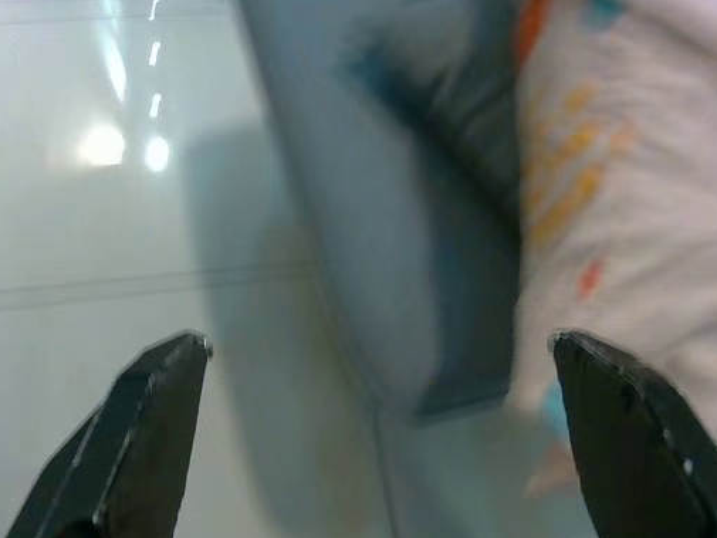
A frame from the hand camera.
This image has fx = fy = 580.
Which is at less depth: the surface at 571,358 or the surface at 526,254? surface at 571,358
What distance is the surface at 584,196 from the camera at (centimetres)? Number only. 36.4
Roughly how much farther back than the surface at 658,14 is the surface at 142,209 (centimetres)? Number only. 63.2
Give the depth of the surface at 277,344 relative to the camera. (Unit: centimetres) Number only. 90.6
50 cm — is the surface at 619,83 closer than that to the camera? yes
